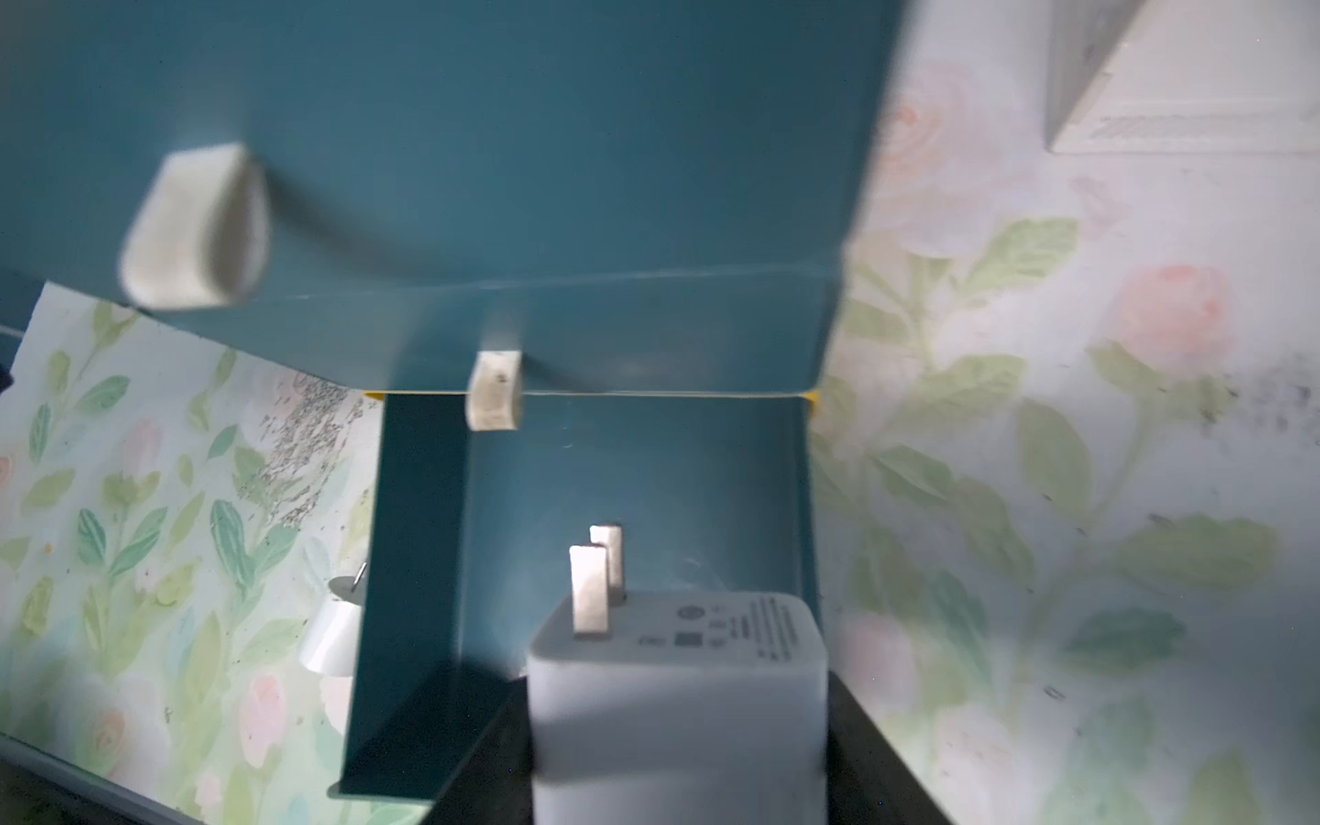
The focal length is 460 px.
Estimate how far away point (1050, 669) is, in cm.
18.5
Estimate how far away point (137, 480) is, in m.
0.334
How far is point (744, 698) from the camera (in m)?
0.071
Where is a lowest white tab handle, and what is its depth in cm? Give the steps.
Position in the image: (194, 253)
Endpoints: (195, 149), (195, 308)
Span in pixels = 308 - 149 = 159 px
Physical span: about 2.1 cm
Depth = focal length * physical span / span in pixels = 460 * 2.1 / 159 = 6.1 cm
